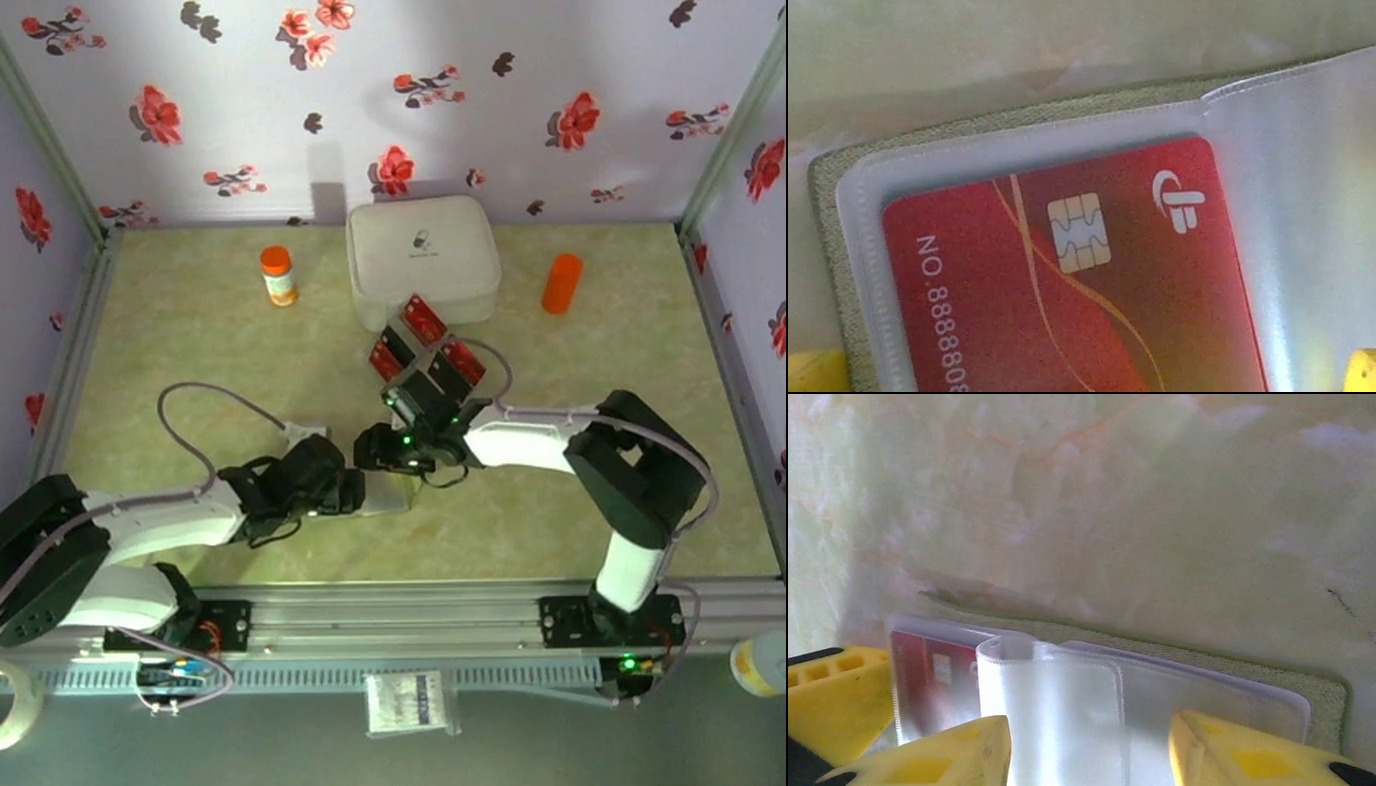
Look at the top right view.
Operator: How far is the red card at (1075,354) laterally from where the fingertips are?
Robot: 0.3 cm left.
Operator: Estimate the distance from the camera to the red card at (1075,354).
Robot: 8.8 cm.
